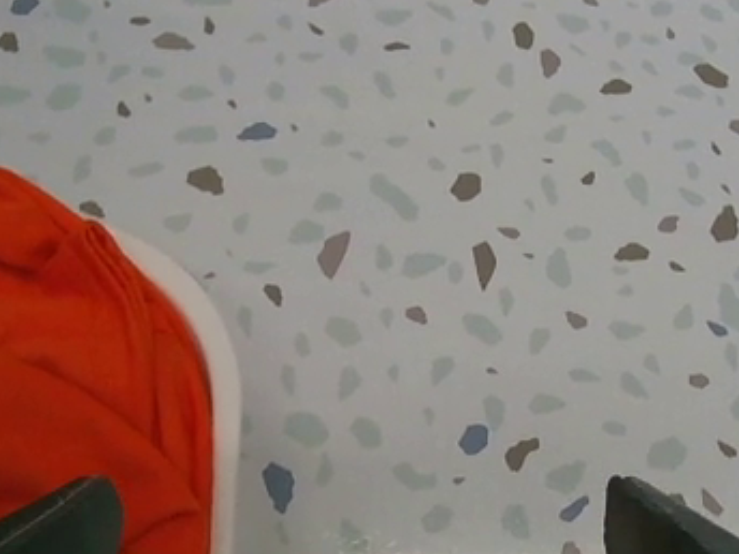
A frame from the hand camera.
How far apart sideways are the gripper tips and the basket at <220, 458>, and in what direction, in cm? Left 5.0 centimetres
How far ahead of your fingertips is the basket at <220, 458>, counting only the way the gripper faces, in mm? 74 millimetres
